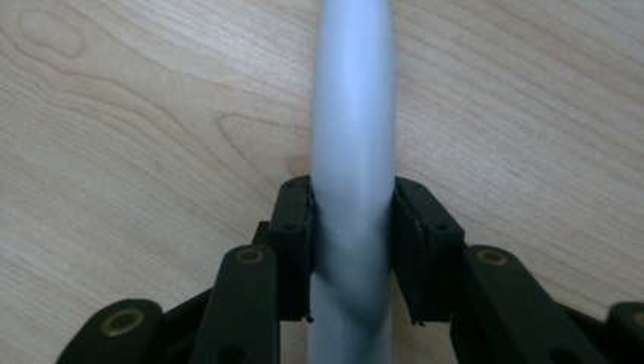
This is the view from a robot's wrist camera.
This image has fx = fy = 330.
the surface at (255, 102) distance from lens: 4.4 in
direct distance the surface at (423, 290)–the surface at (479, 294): 0.6 in
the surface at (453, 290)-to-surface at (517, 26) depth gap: 1.3 in
